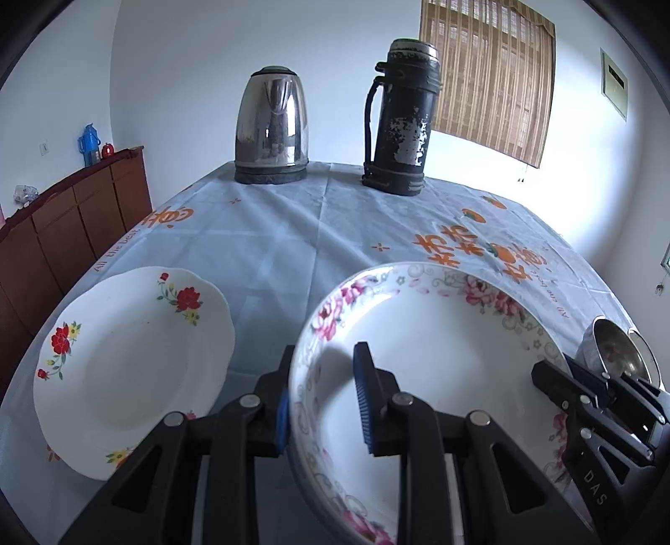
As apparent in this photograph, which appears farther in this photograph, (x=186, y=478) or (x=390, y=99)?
(x=390, y=99)

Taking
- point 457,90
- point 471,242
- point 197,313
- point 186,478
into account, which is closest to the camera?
point 186,478

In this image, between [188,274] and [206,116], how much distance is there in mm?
1940

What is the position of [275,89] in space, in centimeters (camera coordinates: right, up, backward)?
(-9.3, 35.5, -35.3)

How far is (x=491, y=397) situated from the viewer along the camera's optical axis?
0.410 ft

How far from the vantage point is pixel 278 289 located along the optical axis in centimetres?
22.8

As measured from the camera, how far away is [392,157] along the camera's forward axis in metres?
0.436

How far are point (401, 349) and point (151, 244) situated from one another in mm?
313

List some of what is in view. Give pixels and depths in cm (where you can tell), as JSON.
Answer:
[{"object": "steel bowl", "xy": [616, 348]}, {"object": "steel kettle", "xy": [272, 130], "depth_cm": 41.7}, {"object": "black thermos", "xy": [398, 118], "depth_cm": 38.5}, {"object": "wooden sideboard", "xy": [71, 227]}]

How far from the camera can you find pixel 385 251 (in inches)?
11.51

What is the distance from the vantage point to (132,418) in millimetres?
112

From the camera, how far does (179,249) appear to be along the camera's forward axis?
26.7cm

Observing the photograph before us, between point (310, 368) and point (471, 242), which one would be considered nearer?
point (310, 368)

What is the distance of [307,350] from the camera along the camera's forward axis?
10.8 centimetres

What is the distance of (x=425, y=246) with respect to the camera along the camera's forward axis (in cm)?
31.4

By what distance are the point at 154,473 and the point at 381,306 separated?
14.4 cm

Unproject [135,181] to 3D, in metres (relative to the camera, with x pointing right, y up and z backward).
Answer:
(-1.640, 0.899, -1.601)

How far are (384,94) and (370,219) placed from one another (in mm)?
273
